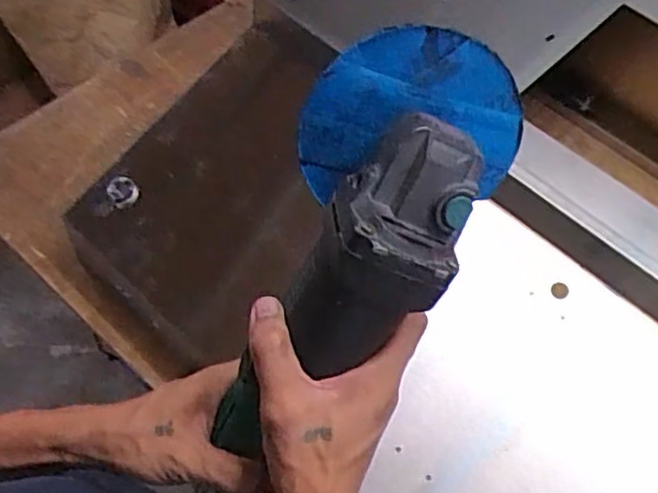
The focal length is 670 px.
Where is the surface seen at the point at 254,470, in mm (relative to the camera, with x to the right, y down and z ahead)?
(-46, 138, 411)

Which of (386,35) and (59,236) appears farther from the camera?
(59,236)

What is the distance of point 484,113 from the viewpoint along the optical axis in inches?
14.99

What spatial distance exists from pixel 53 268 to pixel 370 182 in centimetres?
65.8

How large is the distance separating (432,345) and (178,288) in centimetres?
30.0

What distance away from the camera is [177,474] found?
1.368 feet

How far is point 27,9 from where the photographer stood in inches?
56.73

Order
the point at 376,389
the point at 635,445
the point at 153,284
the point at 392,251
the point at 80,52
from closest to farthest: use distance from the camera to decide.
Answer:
the point at 392,251 < the point at 376,389 < the point at 635,445 < the point at 153,284 < the point at 80,52

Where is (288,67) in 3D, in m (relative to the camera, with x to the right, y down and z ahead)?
(-0.051, -0.228, 0.846)

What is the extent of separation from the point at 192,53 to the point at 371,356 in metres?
0.878

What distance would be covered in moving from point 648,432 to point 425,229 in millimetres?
434

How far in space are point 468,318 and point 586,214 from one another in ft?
0.527

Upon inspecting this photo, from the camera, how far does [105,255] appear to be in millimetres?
792

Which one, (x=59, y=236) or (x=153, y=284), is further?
(x=59, y=236)

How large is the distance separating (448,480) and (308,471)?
0.337m

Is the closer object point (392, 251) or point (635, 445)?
point (392, 251)

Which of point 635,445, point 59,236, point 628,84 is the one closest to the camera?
point 635,445

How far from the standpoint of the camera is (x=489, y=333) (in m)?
0.707

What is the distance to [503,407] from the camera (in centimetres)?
67.9

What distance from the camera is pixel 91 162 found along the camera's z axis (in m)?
0.992

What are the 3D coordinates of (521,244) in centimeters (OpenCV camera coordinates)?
(20.9, -0.2, 72.5)

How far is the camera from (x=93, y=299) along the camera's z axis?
0.851 meters

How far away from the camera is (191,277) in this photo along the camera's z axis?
787mm
